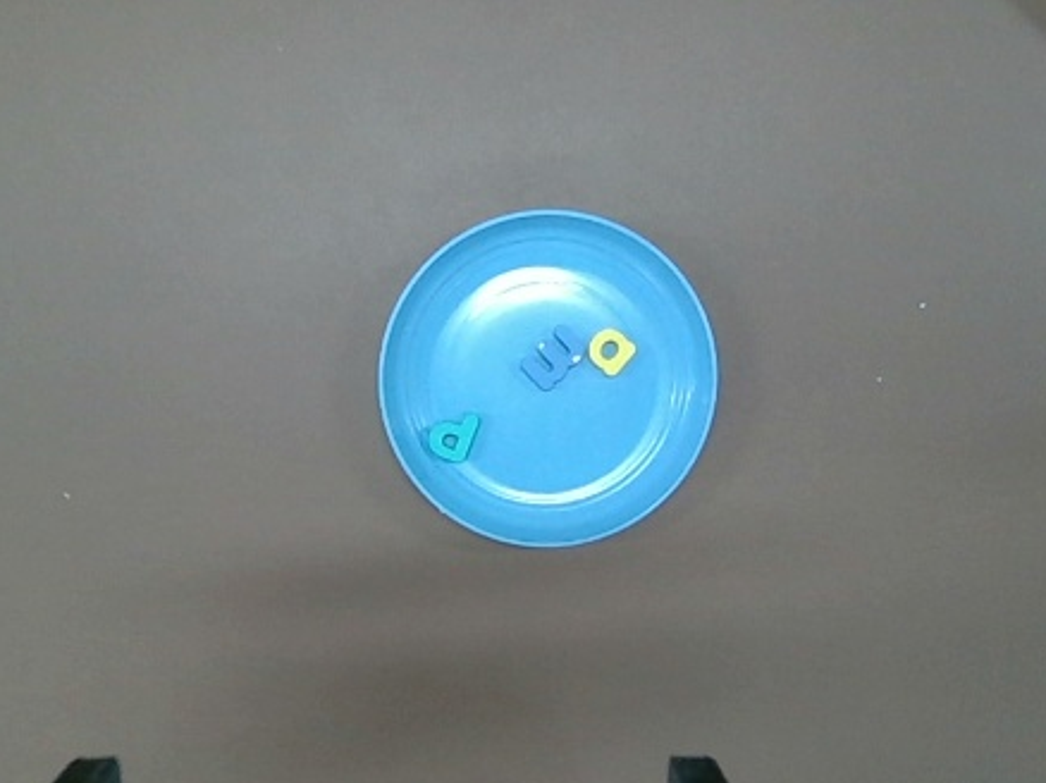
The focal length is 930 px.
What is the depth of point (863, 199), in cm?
55.2
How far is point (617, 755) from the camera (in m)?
0.586
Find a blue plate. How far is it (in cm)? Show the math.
Pixel: (548, 356)
Endpoints: (380, 378), (717, 378)
Size in the image = 717 - 380 = 337 px
True size ≈ 19.6 cm
Distance from the camera = focal length · true size / size in the image = 930 · 19.6 / 337 = 54.1 cm
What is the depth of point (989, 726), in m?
0.581
